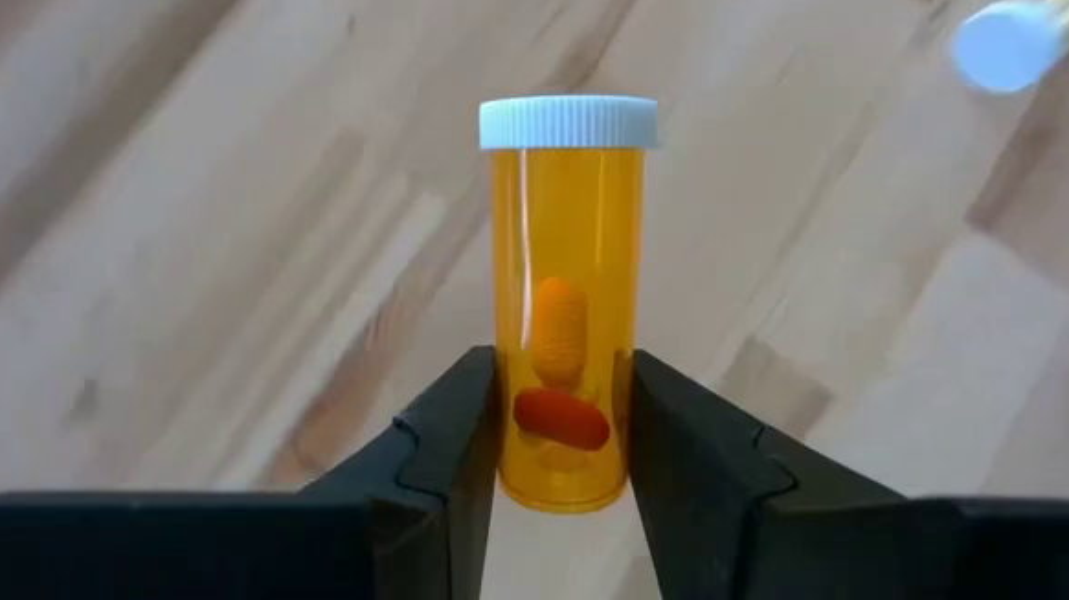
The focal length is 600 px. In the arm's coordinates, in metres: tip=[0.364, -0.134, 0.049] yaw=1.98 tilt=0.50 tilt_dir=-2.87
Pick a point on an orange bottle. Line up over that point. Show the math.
Orange bottle: at (564, 298)
Going straight down, the gripper lands at: (569, 378)
Gap right in the picture ~ -0.004 m
Gap up in the picture ~ 0.013 m
Picture right, in the arm's axes = (cos(yaw), sin(yaw)) = (cos(1.98), sin(1.98)) = (-0.398, 0.917)
Picture up, in the arm's axes = (-sin(yaw), cos(yaw)) = (-0.917, -0.398)
Move = gap right * picture right + gap up * picture up = -0.004 * (-0.398, 0.917) + 0.013 * (-0.917, -0.398) = (-0.010, -0.009) m
Goal = tip + move = (0.364, -0.134) + (-0.010, -0.009) = (0.354, -0.143) m
Length of the move = sqrt((-0.010)**2 + (-0.009)**2) = 0.013 m
Already lined up (within 0.02 m)? 0.013 < 0.02, so yes
